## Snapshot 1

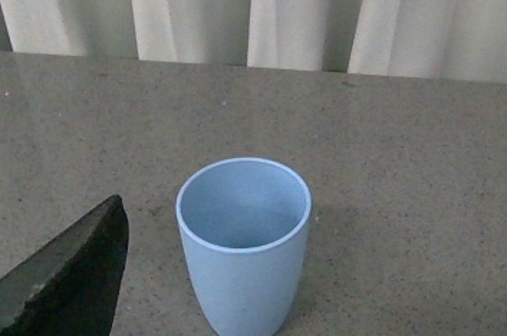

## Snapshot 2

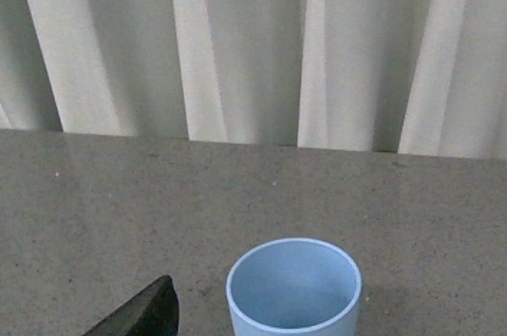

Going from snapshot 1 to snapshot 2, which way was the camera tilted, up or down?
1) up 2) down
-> 1
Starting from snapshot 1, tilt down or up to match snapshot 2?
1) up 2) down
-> 1
